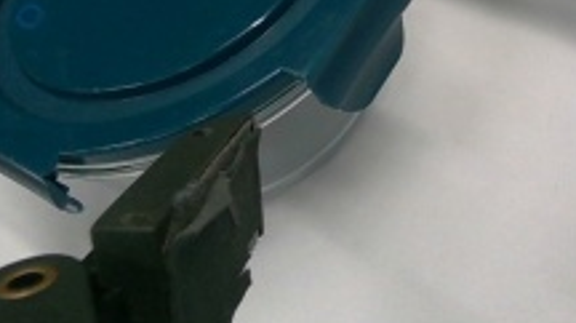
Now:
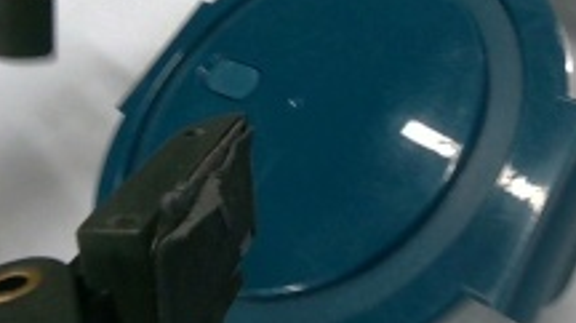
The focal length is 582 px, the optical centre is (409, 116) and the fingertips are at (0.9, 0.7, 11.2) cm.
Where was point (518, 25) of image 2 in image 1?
out of view
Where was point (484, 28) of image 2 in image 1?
out of view
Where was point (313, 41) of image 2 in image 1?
out of view
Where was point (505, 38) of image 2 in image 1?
out of view
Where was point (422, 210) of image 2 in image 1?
[256, 26]
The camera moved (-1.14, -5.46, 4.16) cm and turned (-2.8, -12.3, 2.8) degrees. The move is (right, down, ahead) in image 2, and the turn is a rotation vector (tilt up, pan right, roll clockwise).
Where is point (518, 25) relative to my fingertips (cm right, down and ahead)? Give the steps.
In image 1: out of view, so can't triangulate
Depth by eye ≈ 14.7 cm
Right of the camera = (x − centre x) × depth ÷ focal length = (518 − 409) × 14.7 ÷ 582 = 2.8 cm
Down from the camera = (y − centre y) × depth ÷ focal length = (25 − 116) × 14.7 ÷ 582 = -2.3 cm
Offset = (right, down, depth) − fingertips = (2.8, -2.3, 14.7) − (0.9, 0.7, 11.2) = (1.9, -3.0, 3.5) cm
Between the fingers? no
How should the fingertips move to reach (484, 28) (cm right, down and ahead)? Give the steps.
In image 1: out of view, so can't triangulate
Depth by eye ≈ 15.3 cm
Right of the camera = (x − centre x) × depth ÷ focal length = (484 − 409) × 15.3 ÷ 582 = 2.0 cm
Down from the camera = (y − centre y) × depth ÷ focal length = (28 − 116) × 15.3 ÷ 582 = -2.3 cm
Offset = (right, down, depth) − fingertips = (2.0, -2.3, 15.3) − (0.9, 0.7, 11.2) = (1.1, -3.0, 4.1) cm
Between the fingers? no
